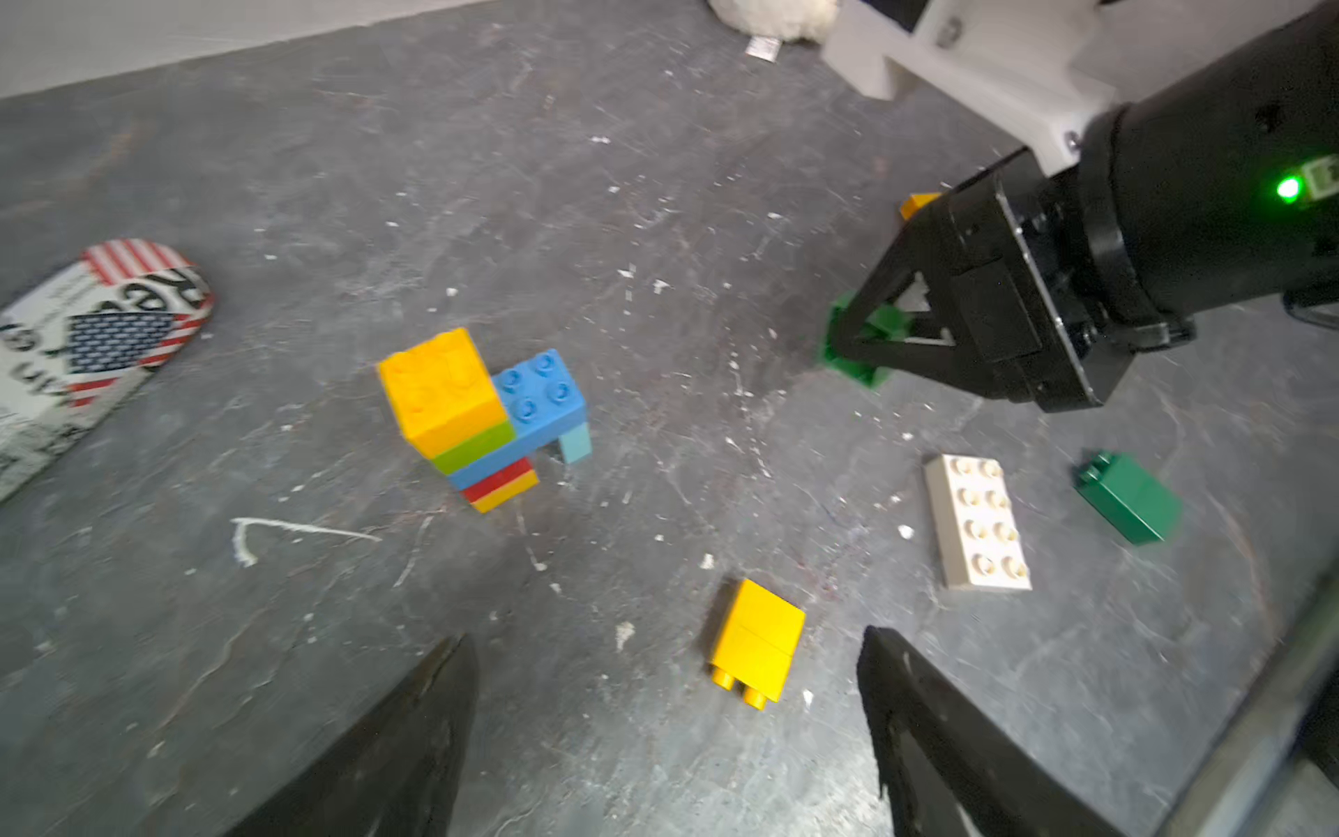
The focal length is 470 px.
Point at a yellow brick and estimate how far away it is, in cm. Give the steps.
Pixel: (758, 640)
Endpoints: (719, 632), (792, 658)
Apparent span = √((792 − 719)² + (658 − 632)²) = 77 px
Actual span ≈ 3.4 cm
Distance from the camera = focal length × actual span ÷ apparent span = 470 × 3.4 ÷ 77 = 20.8 cm
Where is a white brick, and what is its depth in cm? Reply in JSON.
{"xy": [978, 533], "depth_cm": 23.9}
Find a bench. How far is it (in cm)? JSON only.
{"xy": [653, 182], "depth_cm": 35.6}
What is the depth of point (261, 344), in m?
0.266
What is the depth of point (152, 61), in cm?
35.9
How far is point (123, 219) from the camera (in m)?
0.294
